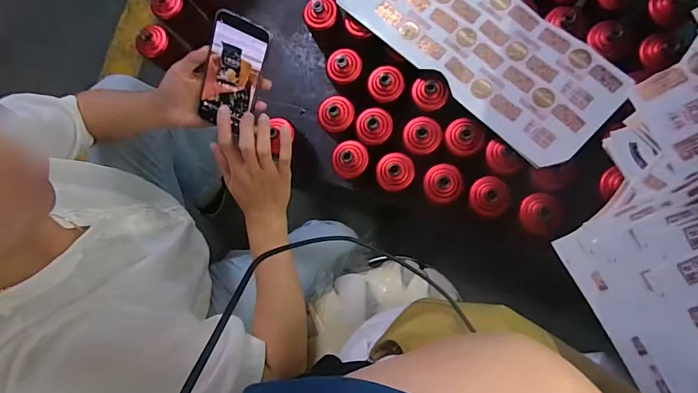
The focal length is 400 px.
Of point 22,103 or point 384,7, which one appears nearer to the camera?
point 22,103

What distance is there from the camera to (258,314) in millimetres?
555

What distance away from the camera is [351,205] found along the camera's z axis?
3.395 feet

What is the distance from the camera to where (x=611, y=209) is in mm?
587

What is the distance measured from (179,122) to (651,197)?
0.701m

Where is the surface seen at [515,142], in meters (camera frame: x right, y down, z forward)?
(0.321, -0.104, 0.754)

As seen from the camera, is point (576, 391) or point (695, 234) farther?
point (695, 234)

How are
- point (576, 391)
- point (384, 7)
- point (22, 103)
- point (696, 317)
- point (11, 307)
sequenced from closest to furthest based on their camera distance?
point (576, 391) < point (11, 307) < point (696, 317) < point (22, 103) < point (384, 7)

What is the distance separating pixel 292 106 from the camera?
108.6 cm

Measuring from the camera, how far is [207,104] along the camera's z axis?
0.571 meters

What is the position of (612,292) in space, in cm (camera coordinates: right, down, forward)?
(38.2, 14.0, 56.6)

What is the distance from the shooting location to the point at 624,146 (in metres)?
0.585

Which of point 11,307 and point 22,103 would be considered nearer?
point 11,307

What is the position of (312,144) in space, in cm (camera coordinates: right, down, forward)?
(-9.6, -13.4, 104.0)

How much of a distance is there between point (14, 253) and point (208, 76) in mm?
300

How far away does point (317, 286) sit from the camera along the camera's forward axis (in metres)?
0.643

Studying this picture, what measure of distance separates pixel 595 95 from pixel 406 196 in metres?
0.456

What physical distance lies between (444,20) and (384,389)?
80.9 cm

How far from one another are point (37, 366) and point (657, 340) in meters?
0.752

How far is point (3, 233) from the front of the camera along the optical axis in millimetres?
398

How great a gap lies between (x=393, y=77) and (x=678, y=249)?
565 mm

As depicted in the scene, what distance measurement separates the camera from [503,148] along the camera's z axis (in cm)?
77.2

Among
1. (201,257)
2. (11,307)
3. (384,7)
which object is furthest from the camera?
(384,7)
